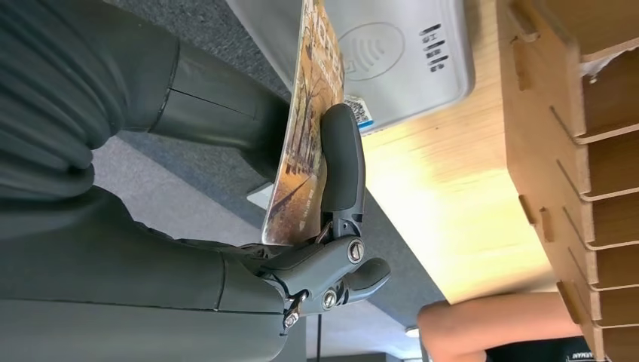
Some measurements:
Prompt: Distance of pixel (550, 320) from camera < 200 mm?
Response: no

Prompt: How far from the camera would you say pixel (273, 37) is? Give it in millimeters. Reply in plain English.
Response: Pixel (273, 37) lies at roughly 148 mm from the camera.

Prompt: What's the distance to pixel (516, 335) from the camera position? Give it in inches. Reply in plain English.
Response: In this image, the depth of pixel (516, 335) is roughly 18.5 in.

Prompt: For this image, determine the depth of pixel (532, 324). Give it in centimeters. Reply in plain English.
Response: In this image, the depth of pixel (532, 324) is roughly 45.0 cm.

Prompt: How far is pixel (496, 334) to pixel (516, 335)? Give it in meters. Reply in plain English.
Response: The distance separating pixel (496, 334) and pixel (516, 335) is roughly 0.026 m.

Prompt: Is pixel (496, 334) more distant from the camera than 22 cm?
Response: yes

